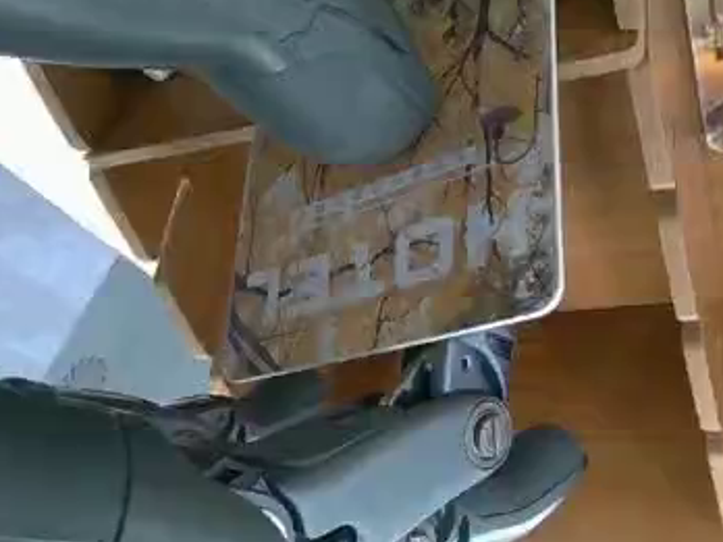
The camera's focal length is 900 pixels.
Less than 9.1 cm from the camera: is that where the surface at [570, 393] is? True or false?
false
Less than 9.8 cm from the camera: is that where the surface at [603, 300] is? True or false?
false
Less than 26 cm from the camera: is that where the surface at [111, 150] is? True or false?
true
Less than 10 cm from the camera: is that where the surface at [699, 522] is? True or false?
false
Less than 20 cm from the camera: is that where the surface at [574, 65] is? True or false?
true
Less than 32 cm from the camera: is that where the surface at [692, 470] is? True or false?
true
